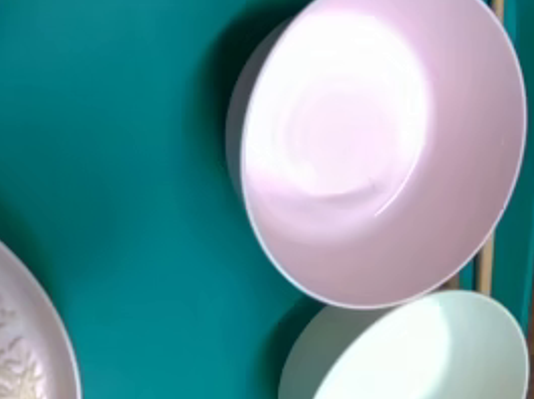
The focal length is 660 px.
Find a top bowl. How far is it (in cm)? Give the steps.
Location: (375, 127)
Edges: (300, 14), (466, 263)
Size in pixels = √((466 - 300)² + (263 - 14)²) = 299 px
Physical size ≈ 11.5 cm
Distance from the camera = focal length · physical size / size in pixels = 660 · 11.5 / 299 = 25.4 cm
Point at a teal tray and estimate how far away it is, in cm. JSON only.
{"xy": [35, 101], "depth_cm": 21.7}
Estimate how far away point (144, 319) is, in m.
0.258
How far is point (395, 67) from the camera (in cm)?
26.8
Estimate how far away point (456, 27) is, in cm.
24.2
